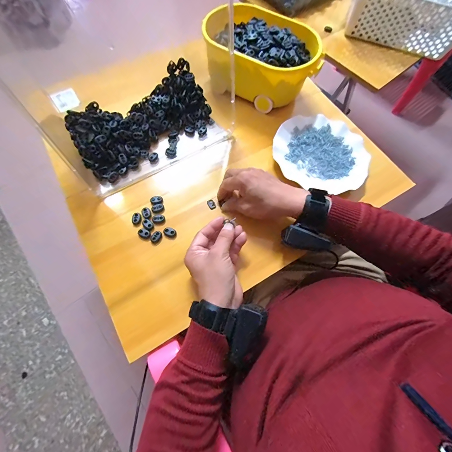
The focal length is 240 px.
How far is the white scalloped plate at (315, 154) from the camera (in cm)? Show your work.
Endpoints: (272, 156), (371, 157)
Physical size: about 19.5 cm
Size in pixels = sqrt((371 - 272)^2 + (157 - 156)^2) = 99 px
Depth = focal length * physical size / size in pixels = 240 * 19.5 / 99 = 47.3 cm
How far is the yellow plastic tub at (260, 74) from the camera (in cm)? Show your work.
Endpoints: (207, 56), (324, 56)
Physical size: about 25.2 cm
Size in pixels = 324 - 207 = 117 px
Depth = focal length * physical size / size in pixels = 240 * 25.2 / 117 = 51.7 cm
